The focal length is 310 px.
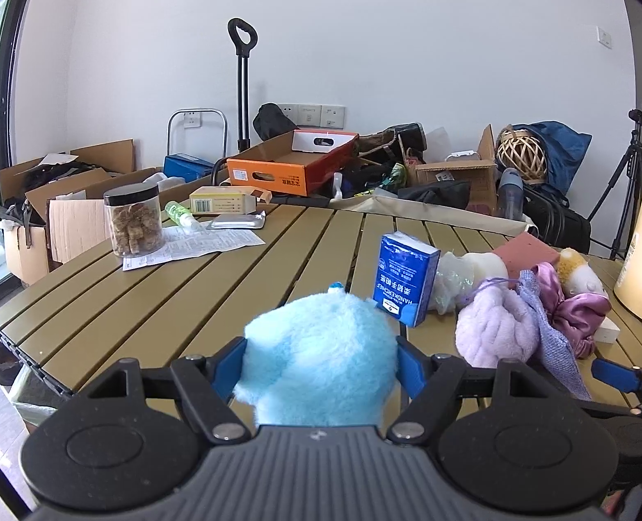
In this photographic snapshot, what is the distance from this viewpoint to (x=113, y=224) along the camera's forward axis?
36.3 cm

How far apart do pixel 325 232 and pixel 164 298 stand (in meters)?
0.284

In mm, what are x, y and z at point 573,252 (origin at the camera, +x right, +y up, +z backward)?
(369, 15, -335)

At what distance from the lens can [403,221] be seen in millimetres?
585

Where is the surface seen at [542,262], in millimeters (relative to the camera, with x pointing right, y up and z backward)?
(272, -1, -306)

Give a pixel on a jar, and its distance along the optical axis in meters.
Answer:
[133,223], 0.372 meters

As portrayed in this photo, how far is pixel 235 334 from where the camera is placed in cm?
25.7

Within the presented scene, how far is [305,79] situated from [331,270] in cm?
95.2

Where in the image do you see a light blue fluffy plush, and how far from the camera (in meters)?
(322, 341), 0.122 meters

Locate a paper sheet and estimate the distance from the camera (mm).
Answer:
(199, 245), 426 mm

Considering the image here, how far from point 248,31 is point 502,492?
1139 millimetres

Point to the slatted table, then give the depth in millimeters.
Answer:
(199, 300), 300 millimeters

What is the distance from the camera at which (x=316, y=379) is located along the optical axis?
112 millimetres

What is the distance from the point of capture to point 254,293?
1.054 ft

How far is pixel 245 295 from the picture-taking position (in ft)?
1.035

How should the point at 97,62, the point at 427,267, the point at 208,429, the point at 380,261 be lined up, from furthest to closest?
the point at 97,62
the point at 380,261
the point at 427,267
the point at 208,429

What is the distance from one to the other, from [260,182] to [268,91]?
59.4 centimetres

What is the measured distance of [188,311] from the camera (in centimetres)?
28.2

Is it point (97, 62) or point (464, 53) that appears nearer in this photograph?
point (464, 53)

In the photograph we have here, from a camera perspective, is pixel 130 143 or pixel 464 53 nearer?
pixel 464 53

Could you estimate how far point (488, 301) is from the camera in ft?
0.719
